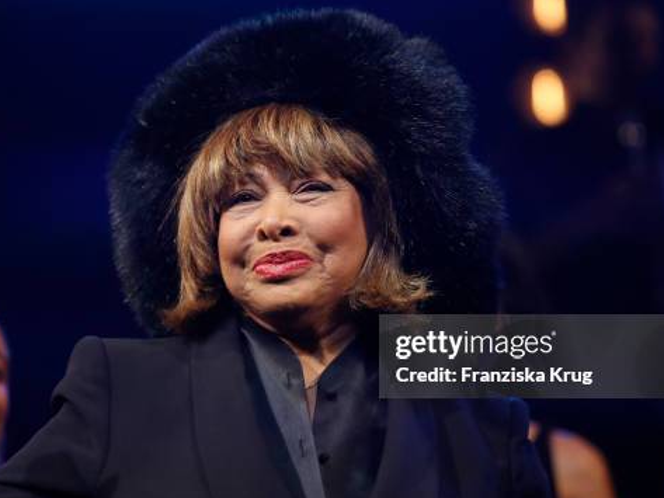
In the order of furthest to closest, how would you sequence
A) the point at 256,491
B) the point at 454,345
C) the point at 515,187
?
the point at 515,187
the point at 454,345
the point at 256,491

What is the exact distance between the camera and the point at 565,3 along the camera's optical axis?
5.83m

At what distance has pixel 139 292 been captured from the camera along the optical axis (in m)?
3.32

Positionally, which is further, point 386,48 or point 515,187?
point 515,187

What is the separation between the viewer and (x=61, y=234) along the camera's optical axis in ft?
19.1

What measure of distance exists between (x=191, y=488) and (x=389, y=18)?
3.10m

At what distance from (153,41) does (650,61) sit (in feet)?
4.18

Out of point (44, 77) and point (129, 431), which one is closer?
point (129, 431)

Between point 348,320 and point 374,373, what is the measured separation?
0.30ft

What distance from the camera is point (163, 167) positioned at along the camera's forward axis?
329cm

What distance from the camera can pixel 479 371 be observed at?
3.29 m

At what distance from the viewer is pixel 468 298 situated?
3409mm

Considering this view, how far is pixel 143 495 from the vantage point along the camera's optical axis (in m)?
2.77

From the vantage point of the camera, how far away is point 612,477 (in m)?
4.74

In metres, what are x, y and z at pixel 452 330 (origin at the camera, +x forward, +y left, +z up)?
(3.29, -0.17, -0.12)

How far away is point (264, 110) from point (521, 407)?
0.55 m

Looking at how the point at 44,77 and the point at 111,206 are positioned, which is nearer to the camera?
the point at 111,206

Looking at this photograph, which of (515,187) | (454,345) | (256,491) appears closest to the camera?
(256,491)

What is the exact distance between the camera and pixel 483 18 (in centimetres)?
597

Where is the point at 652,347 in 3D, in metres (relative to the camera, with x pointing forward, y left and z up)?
(3.65, -0.51, -0.16)

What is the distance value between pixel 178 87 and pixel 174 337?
377 millimetres

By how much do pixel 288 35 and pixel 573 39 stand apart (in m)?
2.67

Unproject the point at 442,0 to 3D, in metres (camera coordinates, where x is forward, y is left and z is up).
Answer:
(5.77, -0.28, 0.63)
